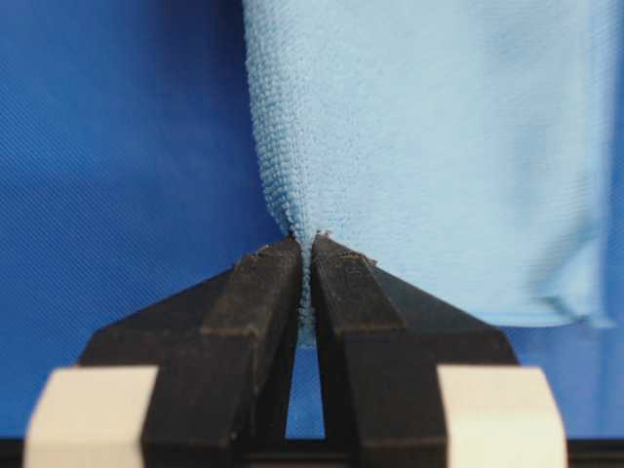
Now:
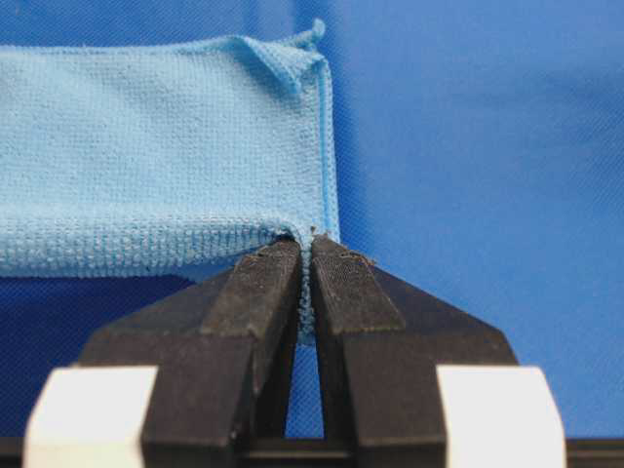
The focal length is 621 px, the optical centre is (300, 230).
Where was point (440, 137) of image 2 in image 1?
out of view
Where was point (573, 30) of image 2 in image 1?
out of view
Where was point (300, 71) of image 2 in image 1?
out of view
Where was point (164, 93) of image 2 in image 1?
out of view
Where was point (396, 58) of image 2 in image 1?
out of view
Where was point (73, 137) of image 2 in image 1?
out of view
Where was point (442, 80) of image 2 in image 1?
out of view
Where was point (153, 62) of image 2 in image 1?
out of view
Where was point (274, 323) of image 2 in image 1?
on the gripper
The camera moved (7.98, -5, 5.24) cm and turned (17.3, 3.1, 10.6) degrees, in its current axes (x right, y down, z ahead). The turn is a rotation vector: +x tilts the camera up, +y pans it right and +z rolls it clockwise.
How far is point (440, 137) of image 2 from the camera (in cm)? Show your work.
In image 1: out of view, so can't triangulate
Depth ≈ 22.6 cm
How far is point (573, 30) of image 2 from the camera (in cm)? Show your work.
In image 1: out of view, so can't triangulate
Depth ≈ 24.3 cm
